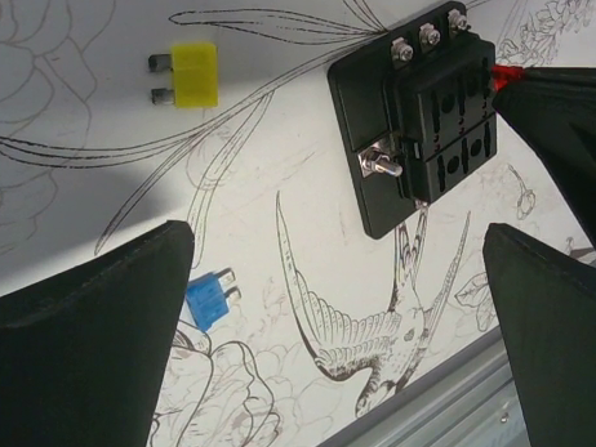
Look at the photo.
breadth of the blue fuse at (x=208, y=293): 2 cm
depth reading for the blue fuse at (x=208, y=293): 18 cm
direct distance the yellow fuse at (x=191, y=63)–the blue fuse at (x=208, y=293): 8 cm
